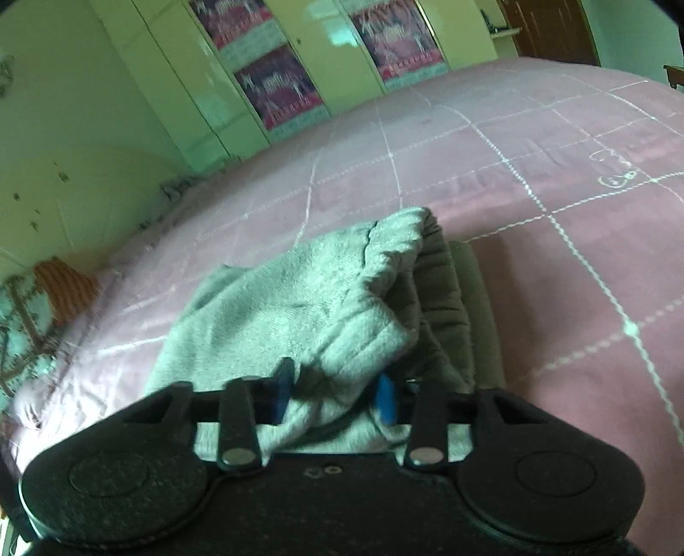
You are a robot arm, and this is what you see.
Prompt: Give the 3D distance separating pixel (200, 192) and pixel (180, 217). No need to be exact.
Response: Approximately 25 cm

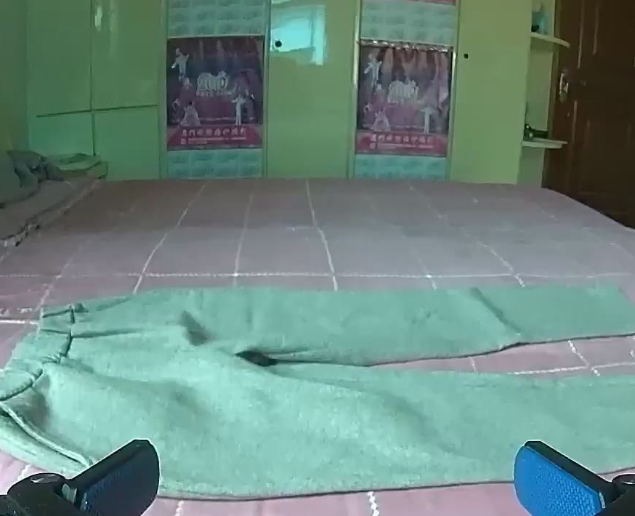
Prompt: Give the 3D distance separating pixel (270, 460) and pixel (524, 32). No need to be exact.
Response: Approximately 215 cm

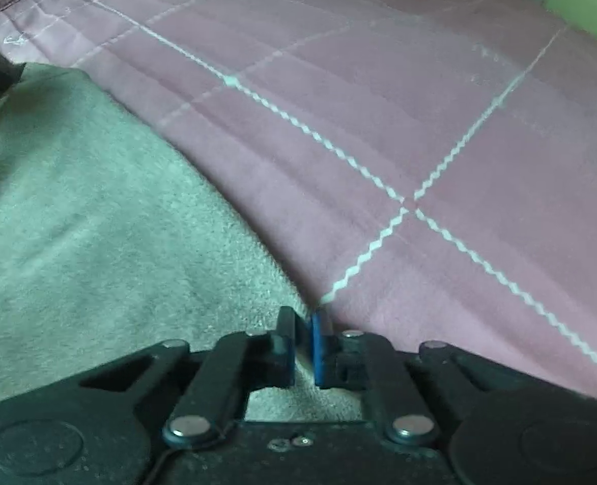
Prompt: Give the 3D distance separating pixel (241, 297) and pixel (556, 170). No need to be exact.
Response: Approximately 27 cm

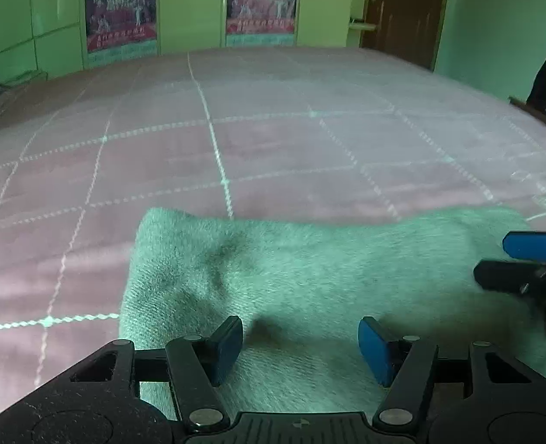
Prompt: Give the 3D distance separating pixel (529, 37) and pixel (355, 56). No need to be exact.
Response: Approximately 166 cm

